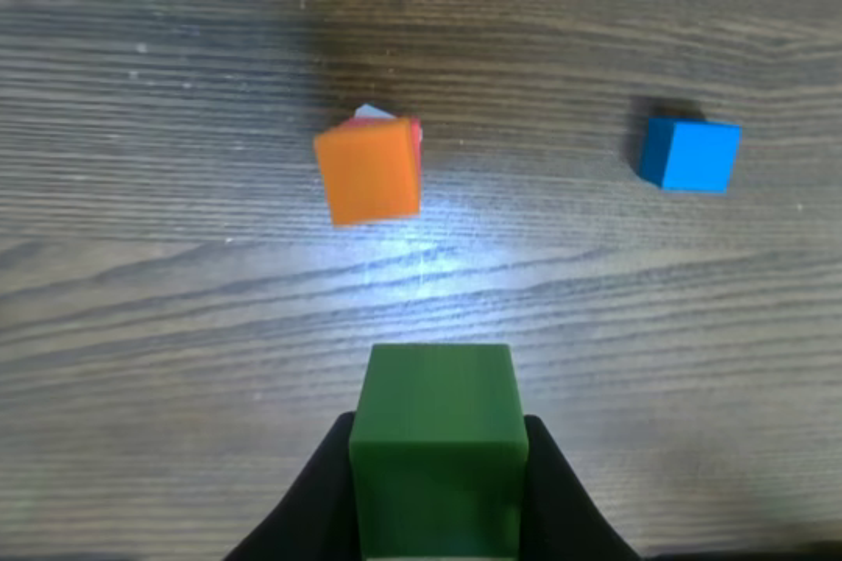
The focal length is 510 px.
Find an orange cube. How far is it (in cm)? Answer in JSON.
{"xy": [367, 172], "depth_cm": 15.4}
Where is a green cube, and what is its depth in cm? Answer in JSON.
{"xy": [435, 437], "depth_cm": 7.3}
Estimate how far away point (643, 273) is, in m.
0.243
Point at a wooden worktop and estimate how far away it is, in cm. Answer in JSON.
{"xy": [122, 326], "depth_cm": 24.3}
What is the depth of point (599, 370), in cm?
26.3
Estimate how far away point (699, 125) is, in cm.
19.3
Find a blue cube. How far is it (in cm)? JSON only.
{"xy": [691, 153], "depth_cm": 19.6}
